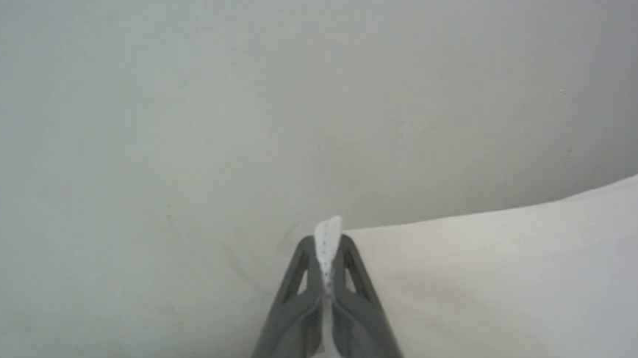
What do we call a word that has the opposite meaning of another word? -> A word with the opposite meaning of another is called an antonym.
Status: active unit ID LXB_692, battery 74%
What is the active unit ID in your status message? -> LXB_692
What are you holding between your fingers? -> A piece of thin white material, like cloth
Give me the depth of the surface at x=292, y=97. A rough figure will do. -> 215 millimeters.
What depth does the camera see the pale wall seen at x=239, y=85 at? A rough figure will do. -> 213 millimeters.
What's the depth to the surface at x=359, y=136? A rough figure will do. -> 208 millimeters.
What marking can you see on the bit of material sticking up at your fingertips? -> Small dark bluish dots
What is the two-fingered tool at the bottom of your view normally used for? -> It is normally used for grasping and holding objects.
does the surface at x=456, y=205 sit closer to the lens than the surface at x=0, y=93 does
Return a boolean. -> False
